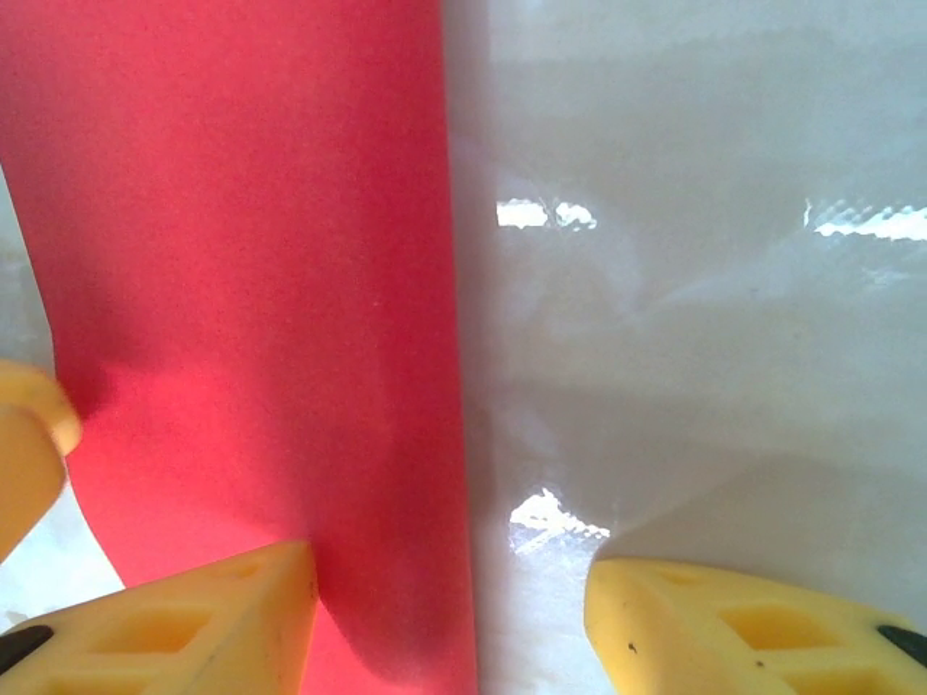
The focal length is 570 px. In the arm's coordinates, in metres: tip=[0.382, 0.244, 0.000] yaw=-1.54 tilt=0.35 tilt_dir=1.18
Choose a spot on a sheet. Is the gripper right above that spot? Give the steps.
Sheet: at (246, 290)
Spot straight below the gripper: (467, 568)
Gap right in the image ≈ -0.029 m
Gap up in the image ≈ 0.047 m
Image right, in the arm's axes = (cos(yaw), sin(yaw)) = (cos(-1.54), sin(-1.54)) = (0.031, -1.000)
Image up, in the arm's axes = (-sin(yaw), cos(yaw)) = (1.000, 0.031)
Move = gap right × image right + gap up × image up = -0.029 × (0.031, -1.000) + 0.047 × (1.000, 0.031) = (0.046, 0.030) m
Goal = tip + move = (0.382, 0.244) + (0.046, 0.030) = (0.428, 0.274) m
Length of the move = √(0.046² + 0.030²) = 0.055 m
Lined up (within 0.02 m)? 0.055 ≥ 0.02, so no
